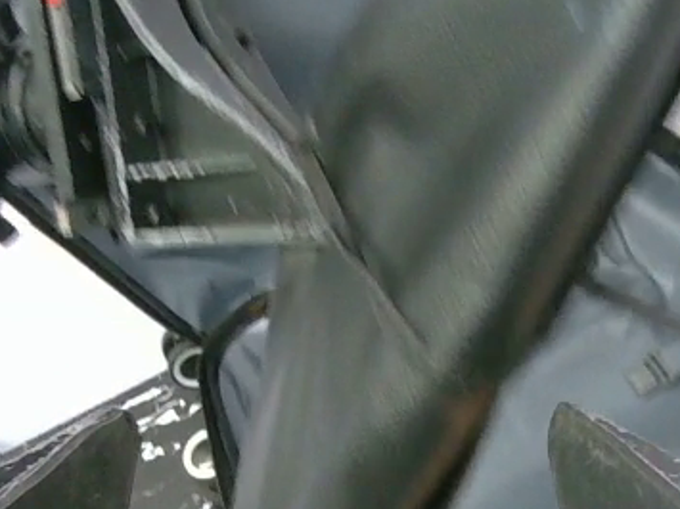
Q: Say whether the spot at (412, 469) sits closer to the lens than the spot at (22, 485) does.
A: no
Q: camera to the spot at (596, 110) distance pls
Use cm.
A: 14.4 cm
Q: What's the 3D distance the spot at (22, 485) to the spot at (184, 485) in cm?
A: 59.6 cm
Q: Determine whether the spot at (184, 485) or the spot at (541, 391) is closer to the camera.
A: the spot at (541, 391)
